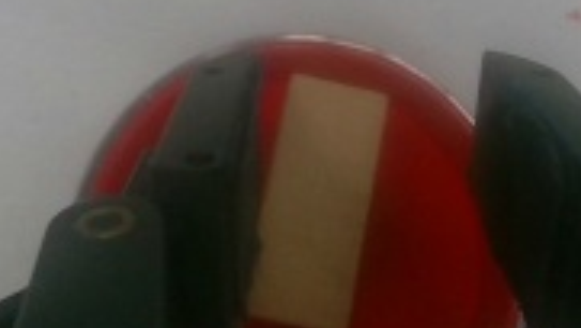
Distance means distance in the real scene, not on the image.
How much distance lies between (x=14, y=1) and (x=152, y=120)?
0.049m

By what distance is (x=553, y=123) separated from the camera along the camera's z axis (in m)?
0.081

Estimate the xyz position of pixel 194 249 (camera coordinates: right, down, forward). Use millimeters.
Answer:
(-10, 9, 76)

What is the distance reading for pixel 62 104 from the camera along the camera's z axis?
0.451 ft

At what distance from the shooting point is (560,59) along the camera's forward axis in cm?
14.9

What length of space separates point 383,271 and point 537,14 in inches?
2.80

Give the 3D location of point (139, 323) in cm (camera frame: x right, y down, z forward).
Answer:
(-1.2, 1.3, 5.9)

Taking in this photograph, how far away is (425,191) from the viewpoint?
12.4 cm

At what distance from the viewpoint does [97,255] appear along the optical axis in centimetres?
6.7

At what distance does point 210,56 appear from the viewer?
142 millimetres

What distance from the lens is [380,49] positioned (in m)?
0.146

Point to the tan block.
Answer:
[322, 197]

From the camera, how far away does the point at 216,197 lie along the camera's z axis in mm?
74

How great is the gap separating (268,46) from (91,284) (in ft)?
0.249
